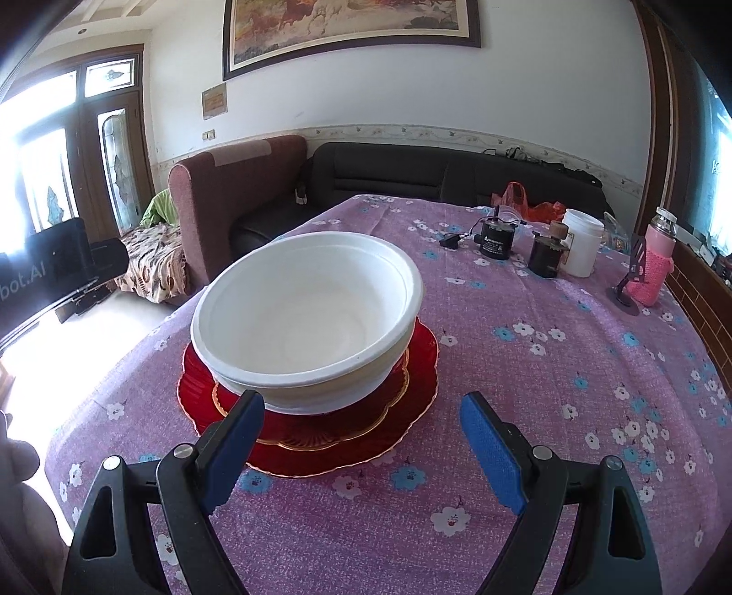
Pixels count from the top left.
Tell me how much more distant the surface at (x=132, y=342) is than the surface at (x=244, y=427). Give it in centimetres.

~127.2 centimeters

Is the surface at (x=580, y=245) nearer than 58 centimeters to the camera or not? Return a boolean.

true

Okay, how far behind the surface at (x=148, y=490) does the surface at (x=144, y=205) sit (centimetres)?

~220.5 centimeters

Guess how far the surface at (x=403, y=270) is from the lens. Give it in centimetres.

~18.5 centimeters

